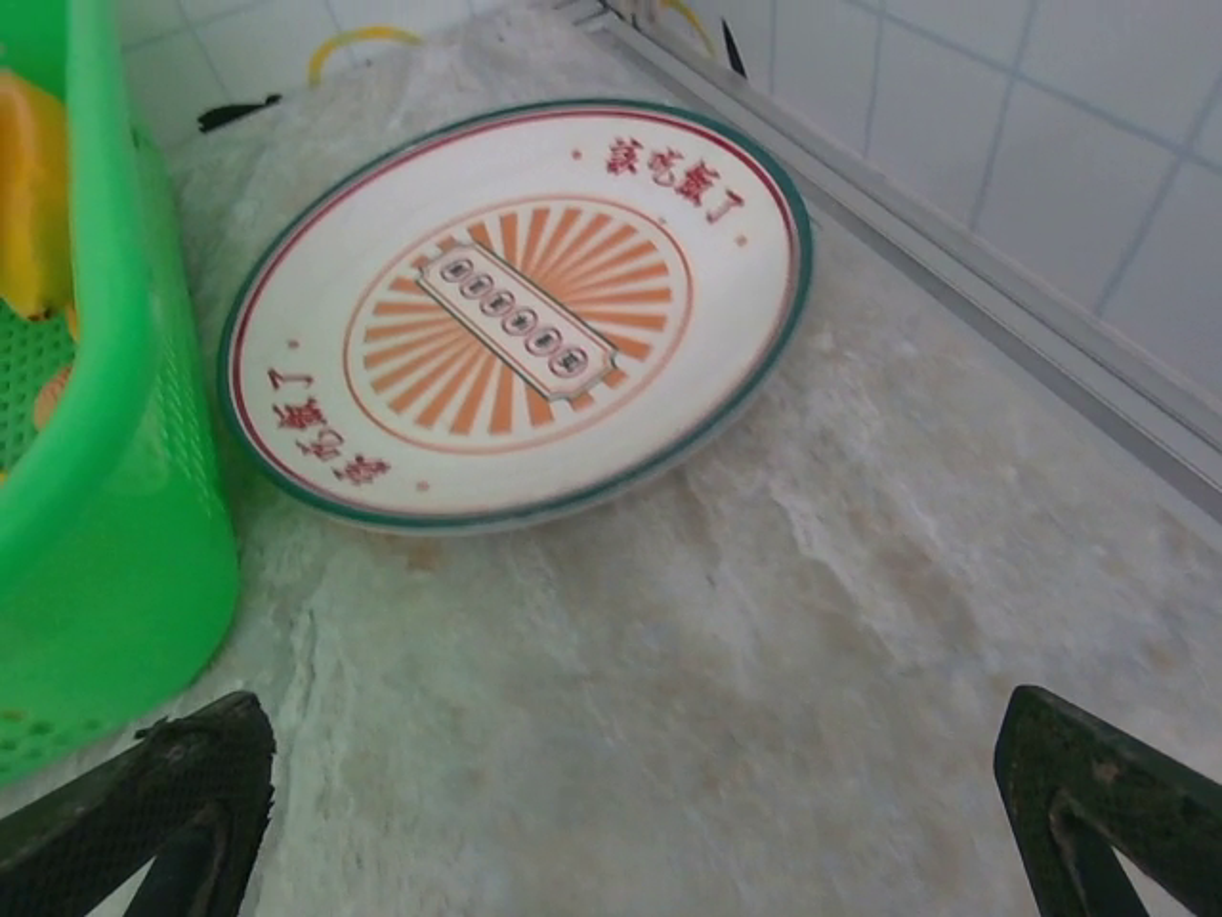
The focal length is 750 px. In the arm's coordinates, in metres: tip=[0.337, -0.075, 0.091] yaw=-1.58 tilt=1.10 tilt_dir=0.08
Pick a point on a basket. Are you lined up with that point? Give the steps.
Basket: at (117, 535)
Spot straight below the gripper: (700, 845)
Gap right in the image ≈ -0.114 m
Gap up in the image ≈ 0.052 m
Image right, in the arm's axes = (cos(yaw), sin(yaw)) = (cos(-1.58), sin(-1.58)) = (-0.009, -1.000)
Image up, in the arm's axes = (-sin(yaw), cos(yaw)) = (1.000, -0.009)
Move = gap right × image right + gap up × image up = -0.114 × (-0.009, -1.000) + 0.052 × (1.000, -0.009) = (0.053, 0.114) m
Goal = tip + move = (0.337, -0.075) + (0.053, 0.114) = (0.390, 0.039) m
Length of the move = √(0.053² + 0.114²) = 0.126 m
Lined up (within 0.02 m)? 0.126 ≥ 0.02, so no
